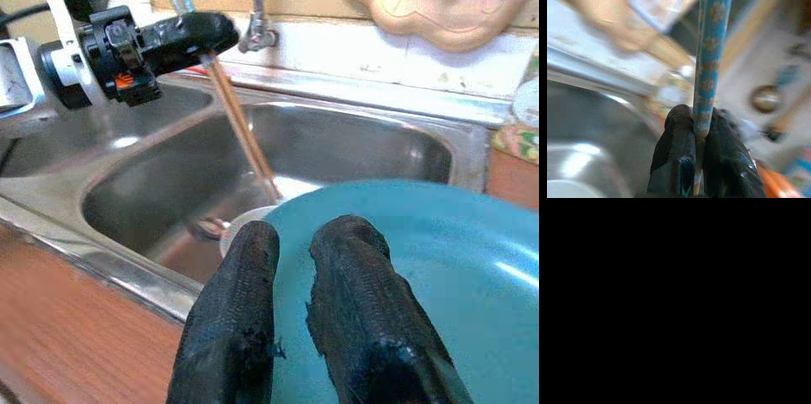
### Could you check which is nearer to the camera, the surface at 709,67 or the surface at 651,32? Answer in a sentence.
Between the surface at 709,67 and the surface at 651,32, the one that comes first in depth is the surface at 709,67.

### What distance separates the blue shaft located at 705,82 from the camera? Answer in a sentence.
The camera sees the blue shaft located at 705,82 at a depth of 6.1 centimetres.

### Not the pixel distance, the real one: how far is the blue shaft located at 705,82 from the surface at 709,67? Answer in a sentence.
The actual distance between the blue shaft located at 705,82 and the surface at 709,67 is close to 0.6 centimetres.

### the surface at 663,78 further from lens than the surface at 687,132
Yes

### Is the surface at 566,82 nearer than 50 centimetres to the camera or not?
Yes

